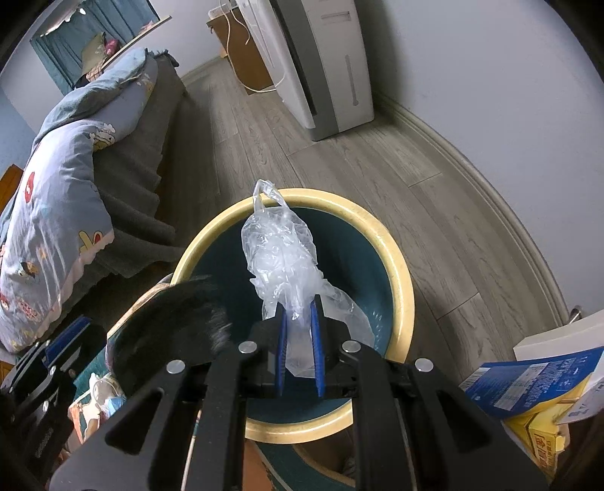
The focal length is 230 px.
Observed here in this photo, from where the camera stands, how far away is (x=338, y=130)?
671 millimetres

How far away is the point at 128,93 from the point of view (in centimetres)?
50.4

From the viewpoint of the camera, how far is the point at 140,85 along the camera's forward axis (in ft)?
1.879

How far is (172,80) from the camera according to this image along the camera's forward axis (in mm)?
1123

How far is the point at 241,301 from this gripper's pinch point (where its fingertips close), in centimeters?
23.0

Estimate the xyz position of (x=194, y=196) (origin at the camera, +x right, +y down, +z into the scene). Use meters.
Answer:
(-0.363, -0.178, 0.740)

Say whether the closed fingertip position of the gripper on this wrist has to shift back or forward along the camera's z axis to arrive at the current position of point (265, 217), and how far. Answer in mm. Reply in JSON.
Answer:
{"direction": "forward", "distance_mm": 20}

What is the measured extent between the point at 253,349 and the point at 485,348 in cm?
48.2

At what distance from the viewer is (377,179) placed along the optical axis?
560 millimetres

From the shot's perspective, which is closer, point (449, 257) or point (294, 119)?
point (449, 257)

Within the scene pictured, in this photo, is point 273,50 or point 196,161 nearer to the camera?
point 273,50

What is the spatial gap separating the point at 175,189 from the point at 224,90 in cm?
89.5

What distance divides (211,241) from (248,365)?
0.223 metres

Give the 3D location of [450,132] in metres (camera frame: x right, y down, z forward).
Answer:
(0.369, -0.280, 0.427)

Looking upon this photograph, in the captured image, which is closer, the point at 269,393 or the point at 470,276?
the point at 269,393

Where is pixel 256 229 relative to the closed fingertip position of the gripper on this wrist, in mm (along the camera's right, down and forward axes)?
(-29, -48, 19)

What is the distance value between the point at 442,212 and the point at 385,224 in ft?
0.489

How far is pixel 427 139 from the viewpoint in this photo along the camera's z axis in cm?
51.8

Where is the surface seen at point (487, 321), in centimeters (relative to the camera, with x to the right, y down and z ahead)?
(38.1, 14.9, 33.6)

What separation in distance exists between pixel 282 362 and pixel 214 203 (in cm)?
68.7

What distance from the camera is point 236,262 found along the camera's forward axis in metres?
0.306

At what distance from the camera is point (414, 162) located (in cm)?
55.0

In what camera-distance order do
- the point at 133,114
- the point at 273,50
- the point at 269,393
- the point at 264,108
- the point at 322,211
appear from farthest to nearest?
1. the point at 264,108
2. the point at 133,114
3. the point at 273,50
4. the point at 322,211
5. the point at 269,393

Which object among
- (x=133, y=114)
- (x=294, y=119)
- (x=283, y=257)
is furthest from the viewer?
(x=294, y=119)

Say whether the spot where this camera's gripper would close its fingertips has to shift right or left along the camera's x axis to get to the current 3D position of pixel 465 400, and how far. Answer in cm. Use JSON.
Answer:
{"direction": "right", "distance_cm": 4.9}

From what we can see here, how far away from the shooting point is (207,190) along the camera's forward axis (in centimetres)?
73.0

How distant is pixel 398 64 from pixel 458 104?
218 millimetres
